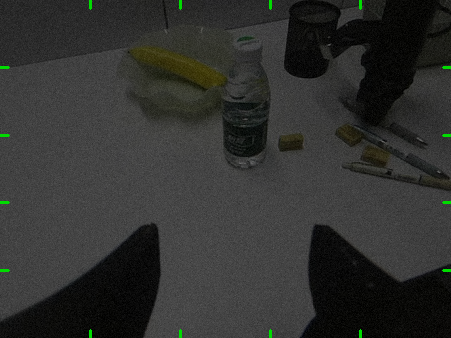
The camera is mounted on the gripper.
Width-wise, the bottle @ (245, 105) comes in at 0.056 metres.
